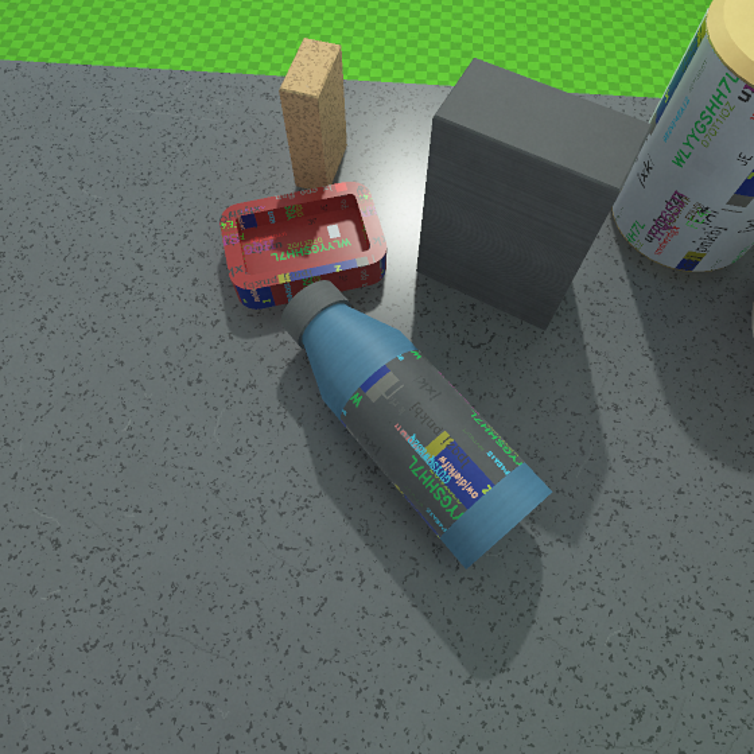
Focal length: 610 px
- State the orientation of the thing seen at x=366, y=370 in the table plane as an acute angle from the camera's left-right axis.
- 51°
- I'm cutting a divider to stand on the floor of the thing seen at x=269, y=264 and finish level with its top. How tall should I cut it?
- 1.1 cm
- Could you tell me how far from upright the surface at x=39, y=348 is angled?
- 90°
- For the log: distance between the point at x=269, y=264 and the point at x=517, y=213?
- 12.6 cm
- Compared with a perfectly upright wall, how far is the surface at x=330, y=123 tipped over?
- 0°
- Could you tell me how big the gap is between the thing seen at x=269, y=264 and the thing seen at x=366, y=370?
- 1.1 cm
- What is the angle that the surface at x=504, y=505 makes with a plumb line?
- 87°
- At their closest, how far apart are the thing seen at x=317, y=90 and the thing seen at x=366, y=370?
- 7.4 cm
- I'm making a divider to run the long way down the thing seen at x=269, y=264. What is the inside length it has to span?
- 6.1 cm
